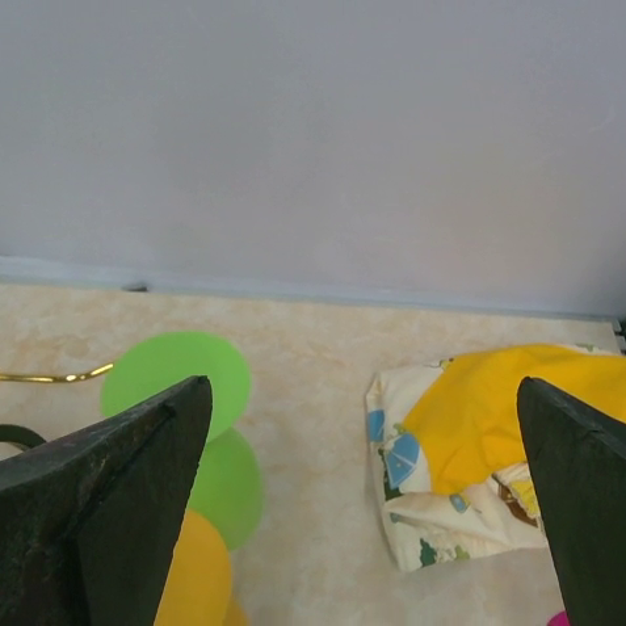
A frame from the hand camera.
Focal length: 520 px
Question for the scene: gripper goes 0.3 metres ahead in its facing direction — is the yellow cloth near (x=463, y=419) still beyond it? no
Which way is the yellow cloth near (x=463, y=419), left or right of the gripper jaws? Reply in plain English. The answer is right.
